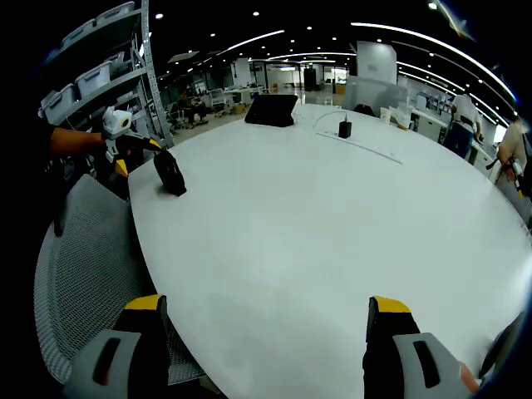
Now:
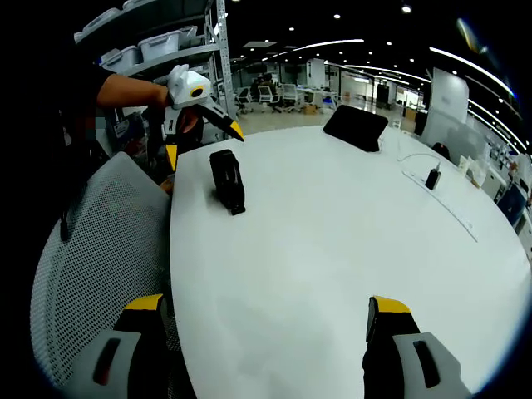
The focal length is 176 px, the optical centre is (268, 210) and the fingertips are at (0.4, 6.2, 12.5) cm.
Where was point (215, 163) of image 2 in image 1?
[158, 163]
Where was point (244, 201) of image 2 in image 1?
[184, 184]
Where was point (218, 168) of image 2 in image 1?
[160, 165]
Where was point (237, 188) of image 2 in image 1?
[177, 176]
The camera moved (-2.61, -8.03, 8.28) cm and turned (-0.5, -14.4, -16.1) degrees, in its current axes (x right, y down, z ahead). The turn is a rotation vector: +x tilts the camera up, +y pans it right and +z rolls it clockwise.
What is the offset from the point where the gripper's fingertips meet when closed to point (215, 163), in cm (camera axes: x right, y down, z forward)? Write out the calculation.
Same point in image 1: (158, 163)
Lens distortion: too large to triangulate
Depth by eye ~ 28.4 cm
Right of the camera ~ -9.0 cm
Down from the camera ~ -8.1 cm
Offset = (right, down, depth) - fingertips = (-9.0, -8.1, 28.4) - (0.4, 6.2, 12.5) = (-9.4, -14.3, 15.9) cm
Between the fingers? no
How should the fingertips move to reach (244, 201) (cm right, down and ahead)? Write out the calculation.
Same point in image 1: (184, 184)
Lens distortion: too large to triangulate
Depth by eye ~ 31.3 cm
Right of the camera = (x - centre x) * depth / focal length = (244 - 268) * 31.3 / 176 = -4.3 cm
Down from the camera = (y - centre y) * depth / focal length = (201 - 210) * 31.3 / 176 = -1.6 cm
Offset = (right, down, depth) - fingertips = (-4.3, -1.6, 31.3) - (0.4, 6.2, 12.5) = (-4.7, -7.8, 18.8) cm
Between the fingers? no
